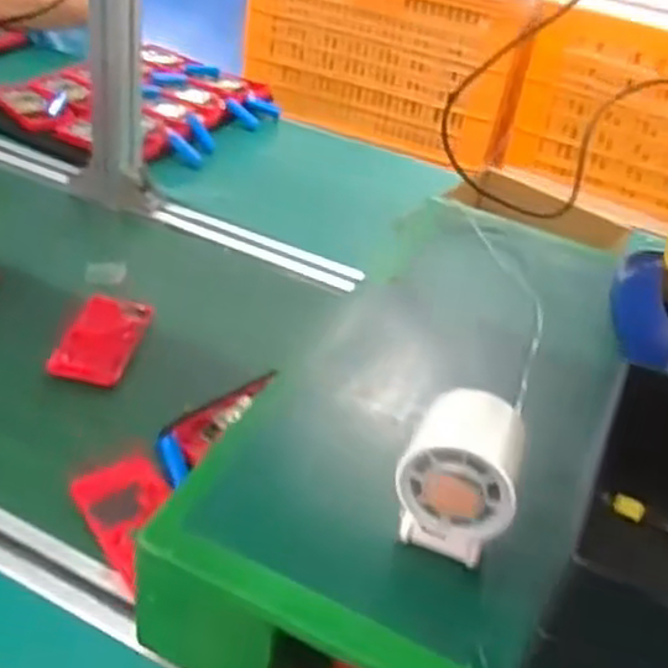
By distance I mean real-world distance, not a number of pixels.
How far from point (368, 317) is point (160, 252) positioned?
0.232 m

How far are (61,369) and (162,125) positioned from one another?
0.434 metres

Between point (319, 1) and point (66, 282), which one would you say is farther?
point (319, 1)

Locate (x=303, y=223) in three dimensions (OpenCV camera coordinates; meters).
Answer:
(-0.035, -0.126, 0.984)

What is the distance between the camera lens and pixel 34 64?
4.170 ft

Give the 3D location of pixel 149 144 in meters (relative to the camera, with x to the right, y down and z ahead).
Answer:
(-0.220, -0.227, 1.023)

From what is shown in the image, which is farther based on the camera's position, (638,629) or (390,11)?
(390,11)

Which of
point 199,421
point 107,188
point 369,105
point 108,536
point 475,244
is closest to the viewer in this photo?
point 108,536

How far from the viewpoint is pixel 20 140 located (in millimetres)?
1064

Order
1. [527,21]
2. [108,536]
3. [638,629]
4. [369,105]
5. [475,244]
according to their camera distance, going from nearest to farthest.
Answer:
[638,629]
[108,536]
[475,244]
[527,21]
[369,105]

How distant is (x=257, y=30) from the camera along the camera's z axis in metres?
1.898

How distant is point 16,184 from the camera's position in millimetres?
964

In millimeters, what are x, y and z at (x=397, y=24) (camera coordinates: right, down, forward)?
(135, -661, 1850)

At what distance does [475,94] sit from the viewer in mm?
1886

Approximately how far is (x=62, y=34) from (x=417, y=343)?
82.8 centimetres

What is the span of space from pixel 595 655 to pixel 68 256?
0.607 m

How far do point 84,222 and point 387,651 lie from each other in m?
0.623

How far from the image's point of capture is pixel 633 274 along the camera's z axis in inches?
28.33

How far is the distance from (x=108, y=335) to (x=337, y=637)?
398mm

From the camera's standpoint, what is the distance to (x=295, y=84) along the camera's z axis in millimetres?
1957

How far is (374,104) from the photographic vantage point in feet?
6.440

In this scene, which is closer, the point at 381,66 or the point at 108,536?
the point at 108,536

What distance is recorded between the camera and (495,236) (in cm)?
85.2
